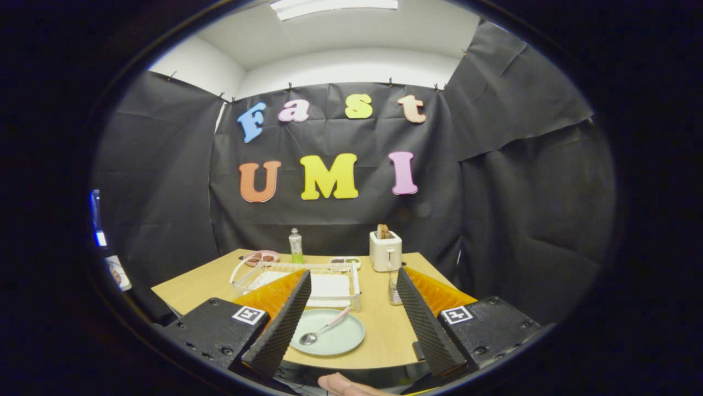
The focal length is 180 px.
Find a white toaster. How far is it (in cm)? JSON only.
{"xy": [385, 250], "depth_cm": 72.8}
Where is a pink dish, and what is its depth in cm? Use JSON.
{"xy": [261, 257], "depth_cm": 82.4}
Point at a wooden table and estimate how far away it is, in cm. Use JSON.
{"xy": [384, 330], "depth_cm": 32.8}
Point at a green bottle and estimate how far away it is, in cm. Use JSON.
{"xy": [296, 246], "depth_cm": 80.3}
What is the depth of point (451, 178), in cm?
105.9
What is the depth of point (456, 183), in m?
1.060
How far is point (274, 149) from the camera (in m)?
1.035
